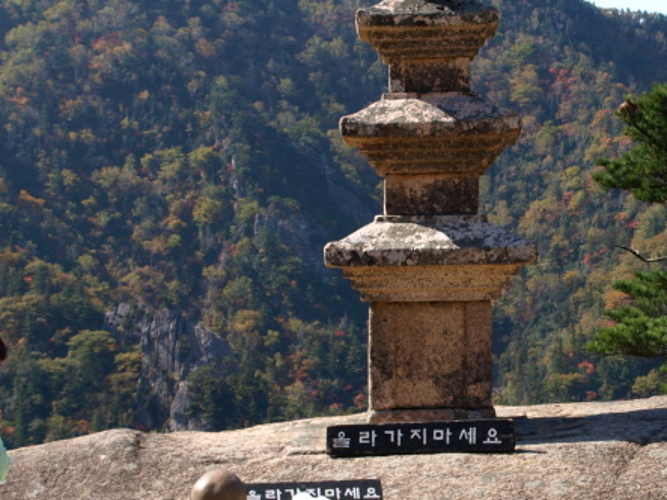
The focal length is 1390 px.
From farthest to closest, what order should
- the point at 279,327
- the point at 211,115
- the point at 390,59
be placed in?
1. the point at 211,115
2. the point at 279,327
3. the point at 390,59

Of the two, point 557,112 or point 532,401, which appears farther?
point 557,112

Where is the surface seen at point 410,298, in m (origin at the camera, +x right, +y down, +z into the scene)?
(0.46, 0.29, 8.31)

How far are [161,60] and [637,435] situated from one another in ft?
160

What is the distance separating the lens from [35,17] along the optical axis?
5714 cm

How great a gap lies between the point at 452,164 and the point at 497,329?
94.6 feet

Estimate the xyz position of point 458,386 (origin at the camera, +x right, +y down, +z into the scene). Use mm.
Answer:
(751, 821, 8359)

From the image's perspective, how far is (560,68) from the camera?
48505 mm

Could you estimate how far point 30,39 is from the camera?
181 feet

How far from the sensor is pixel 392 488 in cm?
703

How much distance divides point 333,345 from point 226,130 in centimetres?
1453

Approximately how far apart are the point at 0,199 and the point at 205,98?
10648mm

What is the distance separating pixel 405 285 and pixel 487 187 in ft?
116

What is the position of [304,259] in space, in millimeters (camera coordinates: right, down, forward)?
(-882, 309, 44647)

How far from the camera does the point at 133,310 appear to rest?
41.2 meters

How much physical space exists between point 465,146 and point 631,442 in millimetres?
2075

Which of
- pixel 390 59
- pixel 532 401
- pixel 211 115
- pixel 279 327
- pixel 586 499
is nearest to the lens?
pixel 586 499

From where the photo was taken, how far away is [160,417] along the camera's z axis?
122 feet

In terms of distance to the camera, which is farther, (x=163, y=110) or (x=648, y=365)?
(x=163, y=110)

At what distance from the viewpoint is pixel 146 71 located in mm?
54390

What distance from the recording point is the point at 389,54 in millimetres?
8596

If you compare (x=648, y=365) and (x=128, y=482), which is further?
(x=648, y=365)

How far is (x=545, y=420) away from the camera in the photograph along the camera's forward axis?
8.47 m
